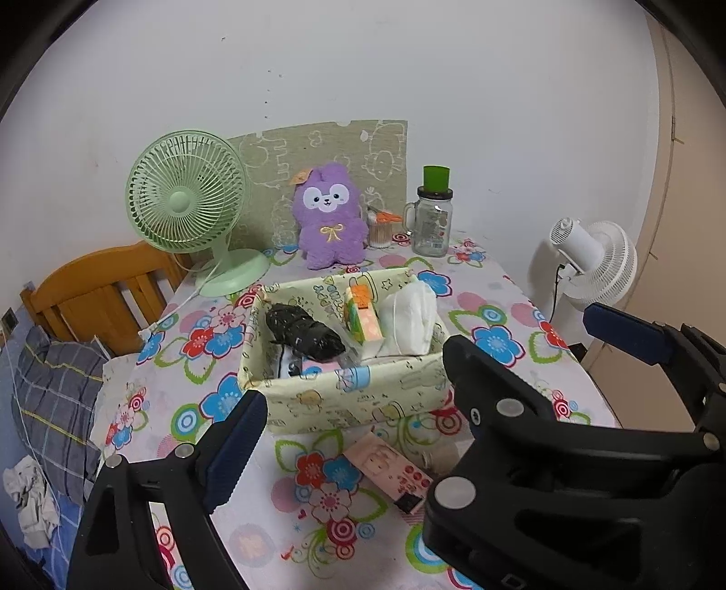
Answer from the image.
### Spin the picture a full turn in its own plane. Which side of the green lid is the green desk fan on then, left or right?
Left.

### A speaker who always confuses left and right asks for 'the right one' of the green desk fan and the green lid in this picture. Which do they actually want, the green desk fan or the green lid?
The green desk fan.

